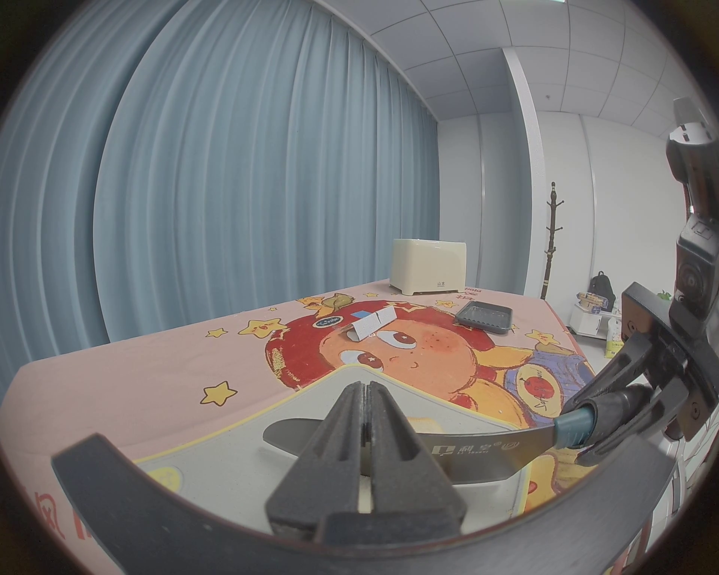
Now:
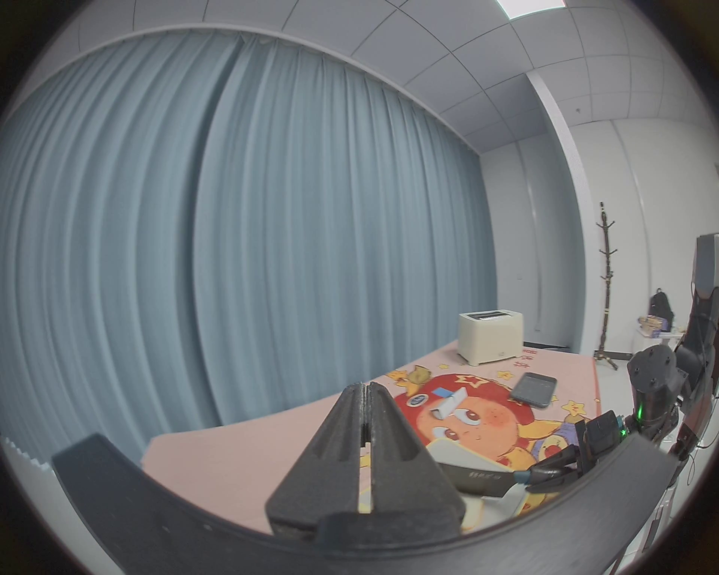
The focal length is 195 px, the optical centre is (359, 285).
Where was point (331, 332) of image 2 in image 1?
[249, 269]
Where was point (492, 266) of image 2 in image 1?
[436, 231]
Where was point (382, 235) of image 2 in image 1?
[318, 169]
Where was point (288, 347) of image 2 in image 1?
[198, 284]
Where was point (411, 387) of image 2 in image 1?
[324, 310]
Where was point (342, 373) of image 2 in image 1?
hidden
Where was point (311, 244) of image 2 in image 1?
[233, 166]
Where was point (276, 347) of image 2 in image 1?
[184, 284]
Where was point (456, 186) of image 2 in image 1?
[408, 144]
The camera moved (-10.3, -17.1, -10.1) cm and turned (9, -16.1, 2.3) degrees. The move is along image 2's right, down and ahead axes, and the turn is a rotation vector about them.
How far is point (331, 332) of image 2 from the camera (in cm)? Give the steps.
Match in image 1: (249, 269)
Lens distortion: too large to triangulate
Depth ≈ 101.7 cm
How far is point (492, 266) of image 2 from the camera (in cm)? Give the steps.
Match in image 1: (436, 231)
Lens distortion: too large to triangulate
Depth ≈ 236.9 cm
